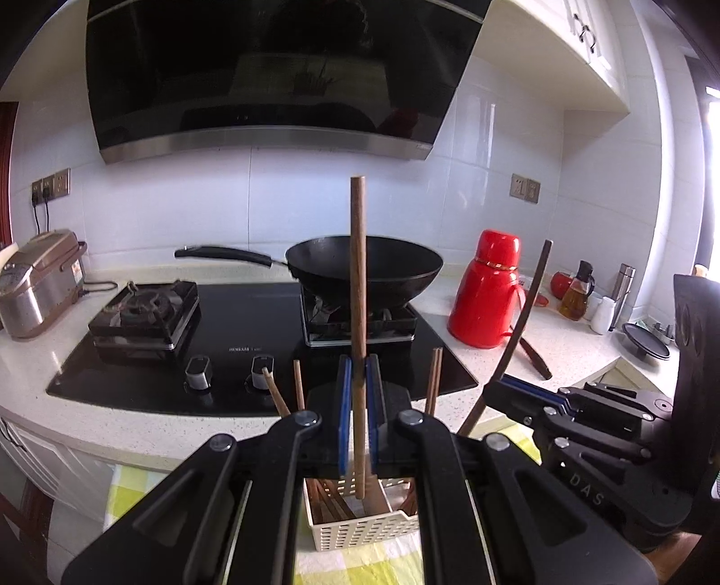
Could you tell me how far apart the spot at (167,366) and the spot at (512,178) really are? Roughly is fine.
approx 1166 millimetres
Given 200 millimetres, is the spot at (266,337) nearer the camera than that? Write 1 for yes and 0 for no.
0
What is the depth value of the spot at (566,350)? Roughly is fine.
Looks like 542 millimetres.
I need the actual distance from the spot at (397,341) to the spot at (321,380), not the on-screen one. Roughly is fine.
Approximately 179 millimetres.
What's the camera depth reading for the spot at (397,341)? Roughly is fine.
It's 531 millimetres away.
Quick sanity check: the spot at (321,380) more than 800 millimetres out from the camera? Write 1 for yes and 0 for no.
0
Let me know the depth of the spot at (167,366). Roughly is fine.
Somewhere near 382 millimetres.
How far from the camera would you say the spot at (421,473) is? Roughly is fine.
Maybe 61 millimetres.
